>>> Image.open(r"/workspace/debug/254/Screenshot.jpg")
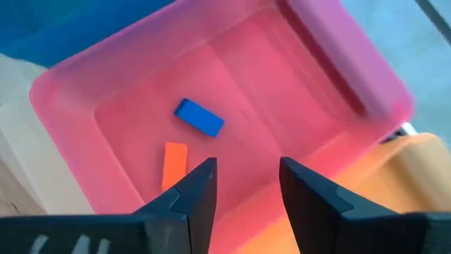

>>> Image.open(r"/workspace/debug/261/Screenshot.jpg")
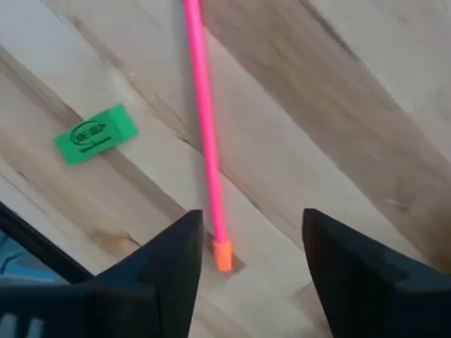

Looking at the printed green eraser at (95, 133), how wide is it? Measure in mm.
20 mm
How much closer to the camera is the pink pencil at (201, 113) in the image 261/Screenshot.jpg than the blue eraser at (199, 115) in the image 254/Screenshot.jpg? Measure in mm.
61 mm
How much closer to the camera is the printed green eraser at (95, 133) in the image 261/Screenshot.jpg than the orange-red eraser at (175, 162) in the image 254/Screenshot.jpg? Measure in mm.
43 mm
